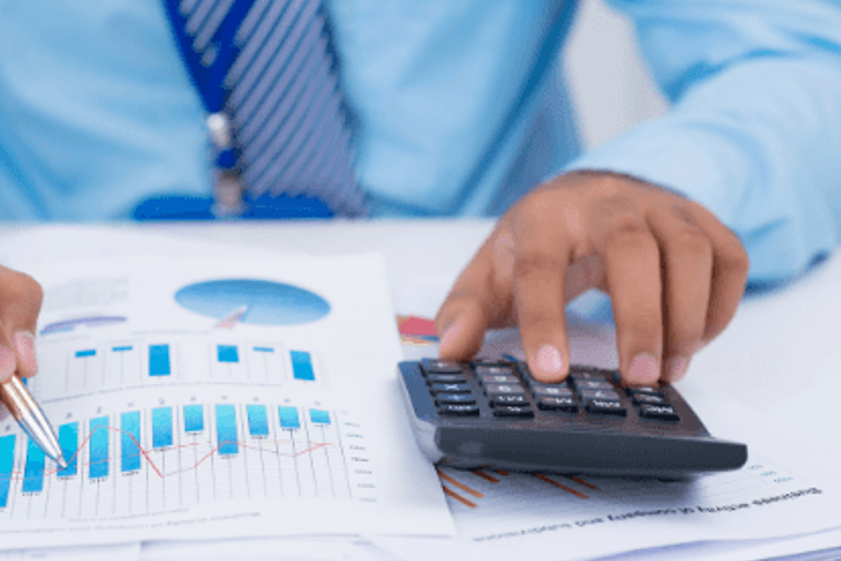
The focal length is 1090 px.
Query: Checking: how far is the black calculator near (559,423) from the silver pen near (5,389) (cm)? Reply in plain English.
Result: The estimated distance from the silver pen near (5,389) to the black calculator near (559,423) is 19.2 cm.
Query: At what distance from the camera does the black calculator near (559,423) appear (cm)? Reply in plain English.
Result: Relative to the camera, the black calculator near (559,423) sits at a depth of 36.0 cm.
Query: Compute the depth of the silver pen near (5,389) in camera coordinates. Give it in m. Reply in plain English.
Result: In this image, the depth of the silver pen near (5,389) is roughly 0.388 m.
